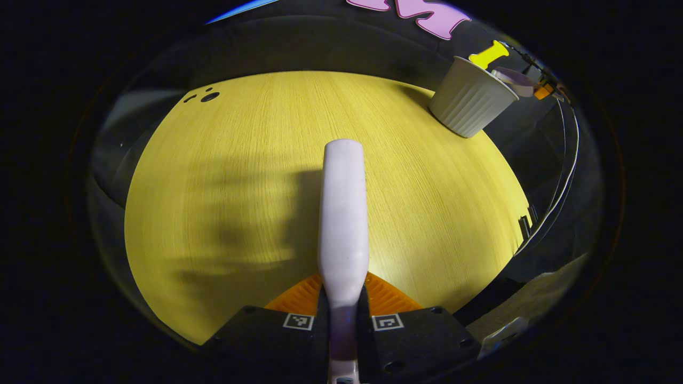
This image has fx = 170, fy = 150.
Question: Please report the distance between the lens and the yellow wood-grain desktop at (224,160).
Answer: around 0.195 m

Question: Please report the distance between the lens and the small broom at (344,213).
Answer: around 0.114 m

Question: Please report the distance between the lens and pixel (385,189).
Answer: around 0.221 m

Question: Please report the distance between the lens and pixel (442,201).
Answer: around 0.232 m

Question: Please report the distance between the lens and pixel (308,270).
Answer: around 0.161 m

